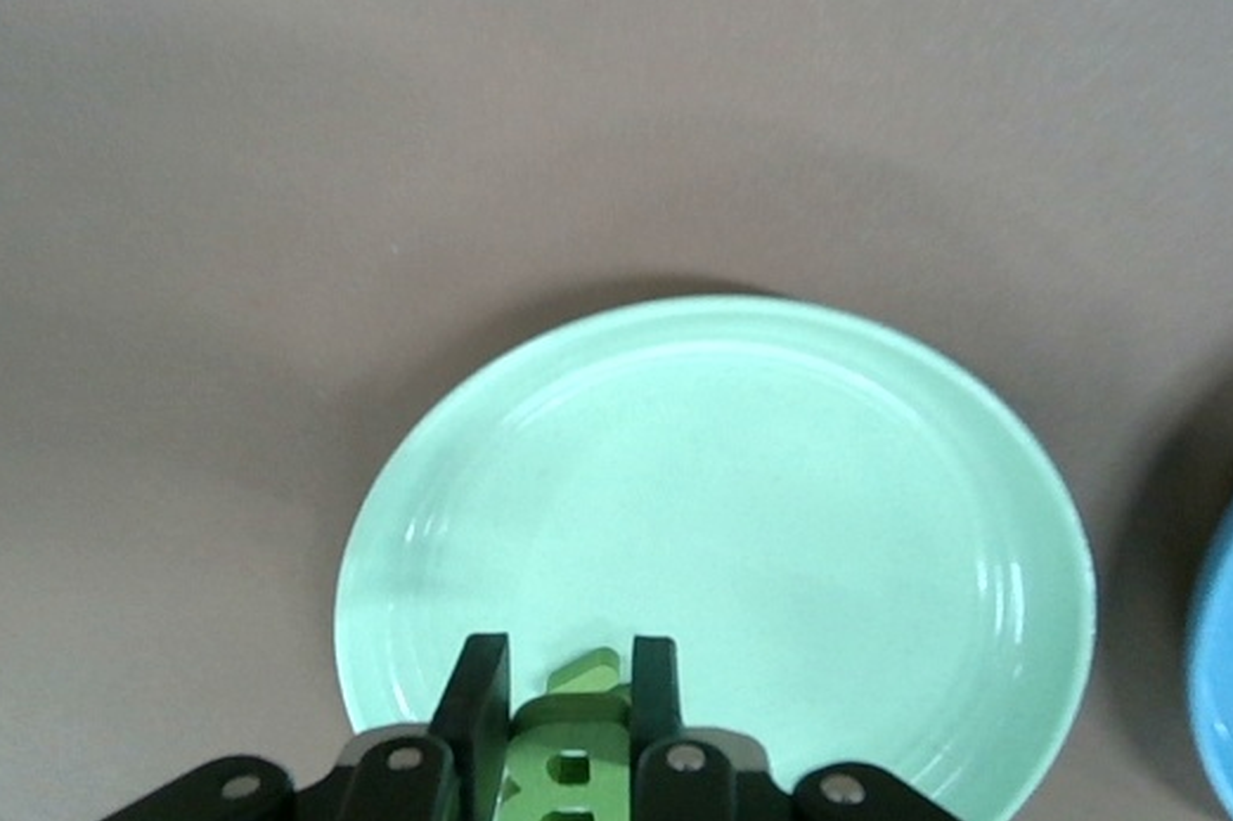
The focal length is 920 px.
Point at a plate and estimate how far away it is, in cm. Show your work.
Location: (767, 483)
Opposite edges: (378, 481), (1092, 602)
Apparent size = sqrt((1092 - 378)**2 + (602 - 481)**2) = 724 px
True size ~ 18.2 cm
Depth = focal length * true size / apparent size = 920 * 18.2 / 724 = 23.1 cm
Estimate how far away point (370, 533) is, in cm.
22.9
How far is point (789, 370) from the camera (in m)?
0.233
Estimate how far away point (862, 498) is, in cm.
24.7
